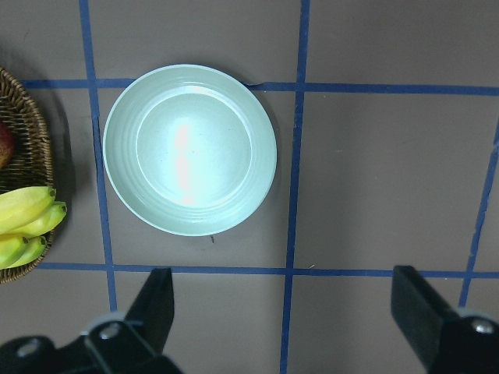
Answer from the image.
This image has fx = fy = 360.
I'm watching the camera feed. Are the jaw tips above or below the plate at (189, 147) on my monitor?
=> below
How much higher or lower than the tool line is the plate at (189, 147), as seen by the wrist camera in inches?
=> up 1.1
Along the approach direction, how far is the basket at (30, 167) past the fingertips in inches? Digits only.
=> 10.8
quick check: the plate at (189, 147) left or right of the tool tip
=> left
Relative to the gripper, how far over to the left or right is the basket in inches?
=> left 11.3
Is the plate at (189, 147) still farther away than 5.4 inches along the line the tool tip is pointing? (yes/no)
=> yes
